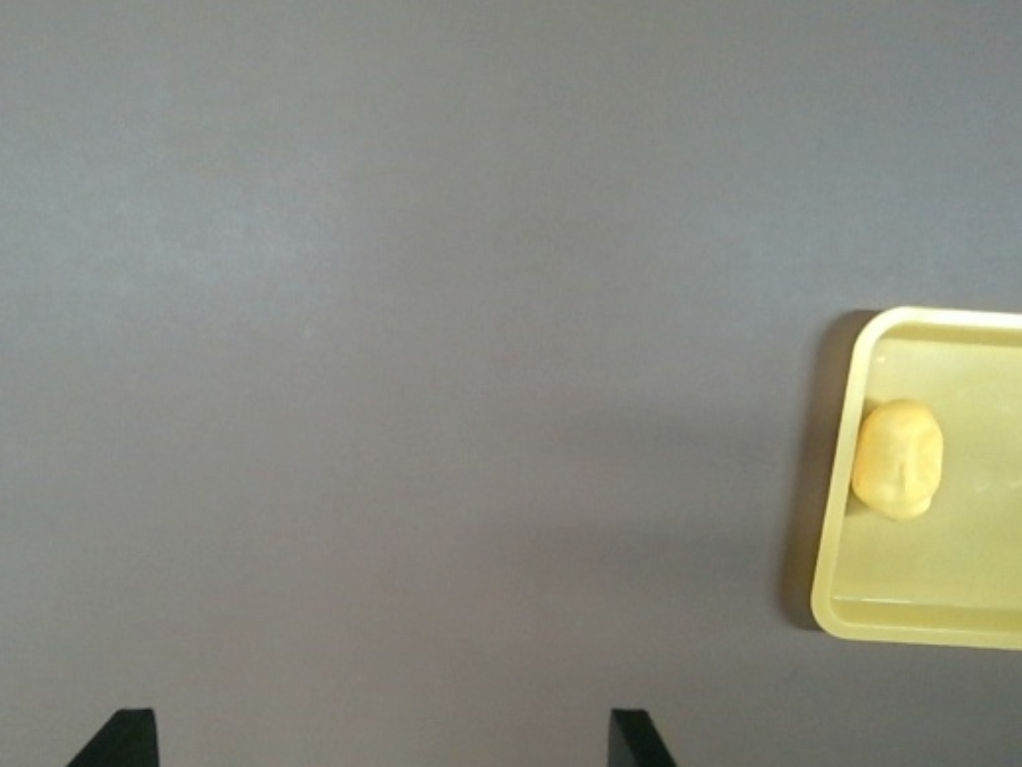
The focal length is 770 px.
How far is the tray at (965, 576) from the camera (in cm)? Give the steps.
Actual span ≈ 26.4 cm
Edges: (933, 643), (953, 310)
Apparent span = √((953 - 933)² + (643 - 310)²) = 334 px
Distance = focal length × actual span / apparent span = 770 × 26.4 / 334 = 60.9 cm
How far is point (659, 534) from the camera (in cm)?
62.8
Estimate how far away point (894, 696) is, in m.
0.65
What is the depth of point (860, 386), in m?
0.58
